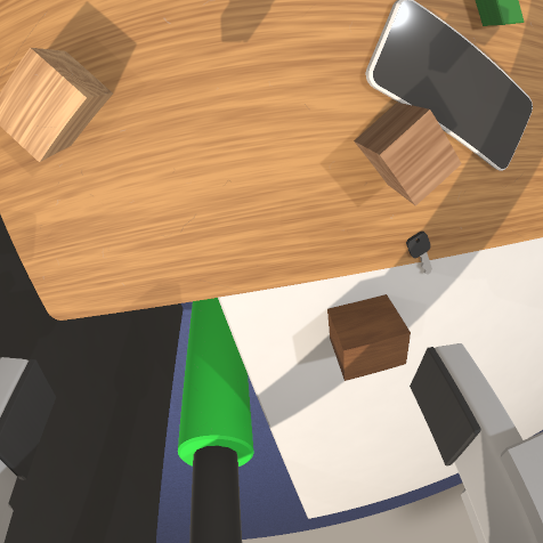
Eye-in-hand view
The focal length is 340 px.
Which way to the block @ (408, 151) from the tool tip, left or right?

right

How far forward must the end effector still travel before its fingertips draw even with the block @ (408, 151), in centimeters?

11.6

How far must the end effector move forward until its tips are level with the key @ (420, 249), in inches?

6.1

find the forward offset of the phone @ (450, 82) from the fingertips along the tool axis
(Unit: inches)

5.9

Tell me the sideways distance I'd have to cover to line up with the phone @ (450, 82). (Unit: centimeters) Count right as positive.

14.8

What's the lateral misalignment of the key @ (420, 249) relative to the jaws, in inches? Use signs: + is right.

6.0

